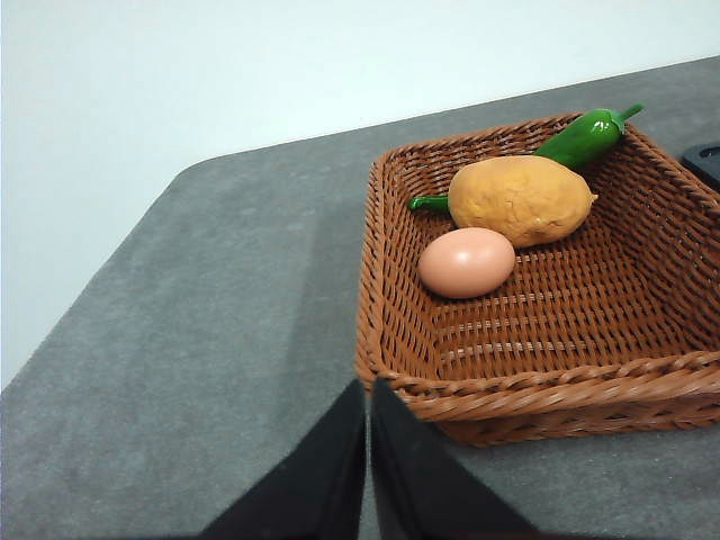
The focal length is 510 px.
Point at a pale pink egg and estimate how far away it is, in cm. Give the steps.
Location: (467, 262)
Endpoints: (417, 273), (514, 252)
Size in the image = √((514 − 417)² + (273 − 252)²) = 99 px
Physical size ≈ 6.0 cm
Distance = focal length × physical size ÷ size in the image = 510 × 6.0 ÷ 99 = 30.9 cm
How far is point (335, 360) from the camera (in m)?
0.319
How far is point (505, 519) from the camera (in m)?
0.069
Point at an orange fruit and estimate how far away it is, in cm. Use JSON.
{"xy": [521, 199], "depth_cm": 32.4}
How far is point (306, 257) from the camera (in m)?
0.437
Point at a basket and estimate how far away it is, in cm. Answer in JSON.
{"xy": [528, 394], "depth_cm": 18.9}
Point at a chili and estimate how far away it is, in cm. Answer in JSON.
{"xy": [579, 138], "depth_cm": 36.7}
